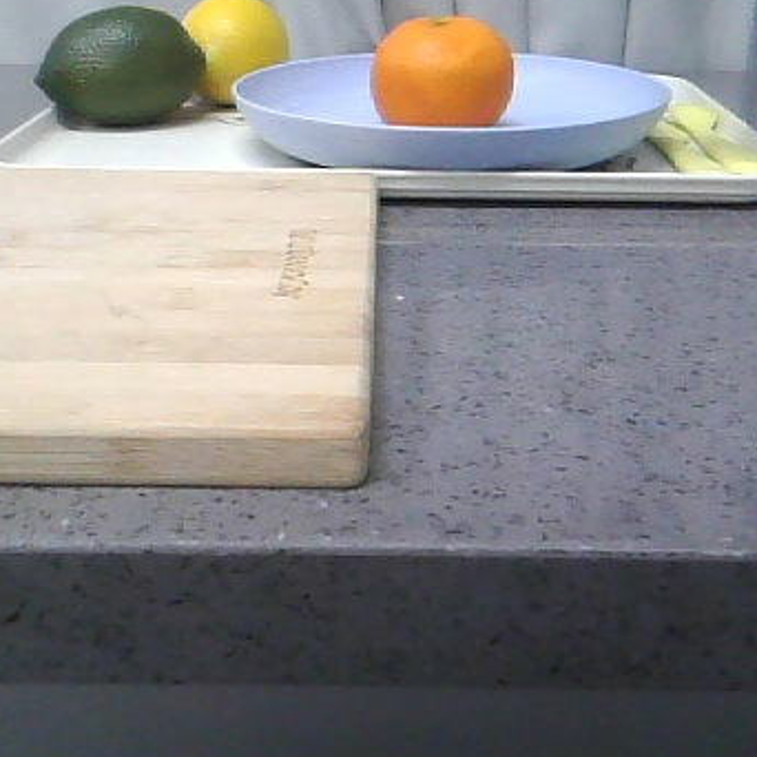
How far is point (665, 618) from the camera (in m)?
0.248
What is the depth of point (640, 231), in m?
0.479
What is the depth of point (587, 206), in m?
0.483
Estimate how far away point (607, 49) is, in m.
0.819
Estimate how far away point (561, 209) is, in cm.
48.3
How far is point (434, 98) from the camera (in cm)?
53.4
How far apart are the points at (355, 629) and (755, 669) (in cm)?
9.3
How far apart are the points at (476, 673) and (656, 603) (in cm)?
4.5
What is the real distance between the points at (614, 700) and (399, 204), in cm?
26.4
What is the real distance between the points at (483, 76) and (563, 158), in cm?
8.3
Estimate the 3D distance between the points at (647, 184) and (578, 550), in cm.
27.0
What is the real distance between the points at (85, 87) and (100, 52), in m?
0.020
